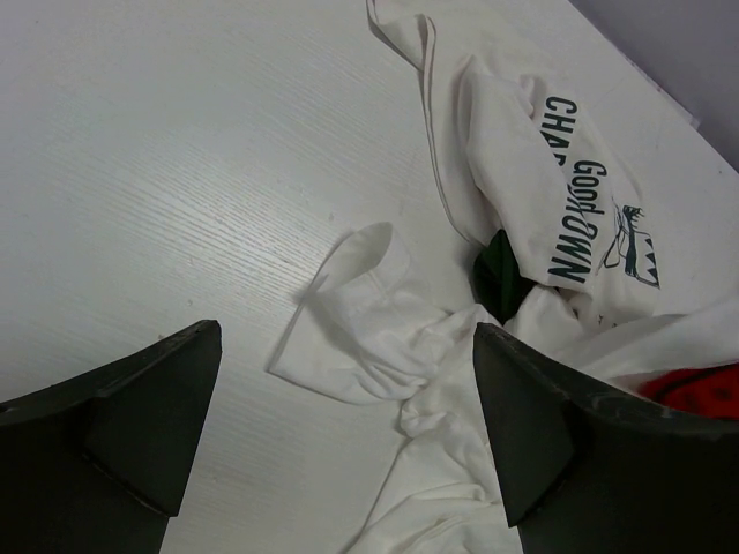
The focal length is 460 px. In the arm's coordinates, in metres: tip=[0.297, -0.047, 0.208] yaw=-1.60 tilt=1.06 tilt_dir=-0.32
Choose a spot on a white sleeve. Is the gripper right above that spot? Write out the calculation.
White sleeve: pixel (359, 329)
Going straight down, the gripper lands at: (230, 329)
Offset right in the picture: about 0.082 m
Offset up in the picture: about 0.000 m
Picture right, in the arm's axes = (cos(yaw), sin(yaw)) = (cos(-1.60), sin(-1.60)) = (-0.029, -1.000)
Picture up, in the arm's axes = (-sin(yaw), cos(yaw)) = (1.000, -0.029)
Move = offset right * picture right + offset up * picture up = 0.082 * (-0.029, -1.000) + 0.000 * (1.000, -0.029) = (-0.002, -0.082) m
Target = tip + move = (0.297, -0.047) + (-0.002, -0.082) = (0.295, -0.129) m
Distance to move = sqrt((-0.002)^2 + (-0.082)^2) = 0.082 m
Lined up (within 0.02 m)? 0.082 >= 0.02, so no
